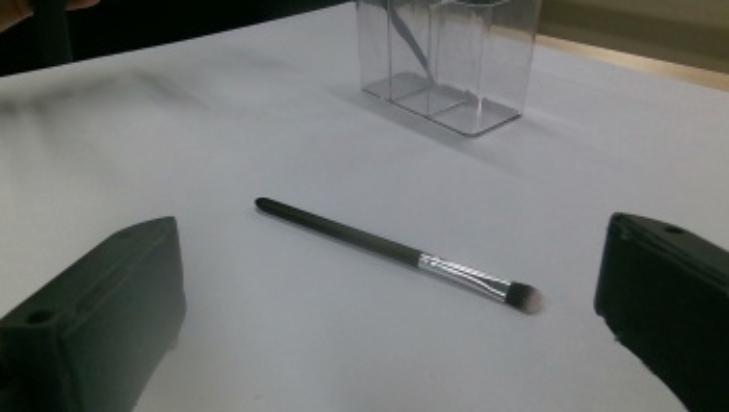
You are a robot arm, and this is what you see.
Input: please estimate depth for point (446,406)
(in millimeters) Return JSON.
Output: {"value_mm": 154}
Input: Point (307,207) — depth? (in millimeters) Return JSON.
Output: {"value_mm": 253}
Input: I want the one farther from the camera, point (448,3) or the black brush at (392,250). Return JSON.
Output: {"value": "point (448,3)"}
